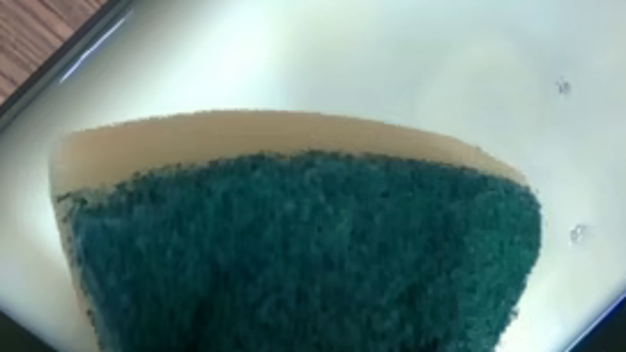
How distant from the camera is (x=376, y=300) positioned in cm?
8.4

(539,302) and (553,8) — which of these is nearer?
(553,8)

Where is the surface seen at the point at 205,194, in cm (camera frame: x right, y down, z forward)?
(-1.2, 0.2, 8.1)

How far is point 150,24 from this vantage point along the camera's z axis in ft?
0.56

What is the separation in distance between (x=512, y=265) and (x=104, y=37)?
0.11 metres

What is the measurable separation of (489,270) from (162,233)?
0.04 m

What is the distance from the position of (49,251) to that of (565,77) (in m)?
0.14

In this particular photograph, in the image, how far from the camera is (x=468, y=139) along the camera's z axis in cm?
20.6

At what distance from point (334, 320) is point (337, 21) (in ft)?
0.38

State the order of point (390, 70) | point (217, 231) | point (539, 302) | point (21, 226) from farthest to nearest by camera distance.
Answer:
point (539, 302)
point (390, 70)
point (21, 226)
point (217, 231)

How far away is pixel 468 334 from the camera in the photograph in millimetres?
90

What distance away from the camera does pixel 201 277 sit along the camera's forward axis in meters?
0.08

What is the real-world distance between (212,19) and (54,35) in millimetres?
35

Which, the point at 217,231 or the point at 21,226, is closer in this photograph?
the point at 217,231

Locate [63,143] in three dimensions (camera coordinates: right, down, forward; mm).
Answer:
(-56, -7, 170)

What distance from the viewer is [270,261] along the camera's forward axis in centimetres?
8.2

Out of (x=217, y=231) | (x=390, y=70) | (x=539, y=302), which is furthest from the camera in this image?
(x=539, y=302)

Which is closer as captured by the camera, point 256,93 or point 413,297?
point 413,297

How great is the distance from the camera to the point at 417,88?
0.20m

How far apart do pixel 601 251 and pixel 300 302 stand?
0.18 metres

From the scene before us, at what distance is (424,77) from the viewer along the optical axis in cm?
19.6

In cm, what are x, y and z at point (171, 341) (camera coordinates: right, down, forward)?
(-1.6, 1.8, 8.1)

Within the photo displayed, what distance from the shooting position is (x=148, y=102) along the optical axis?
0.573 ft
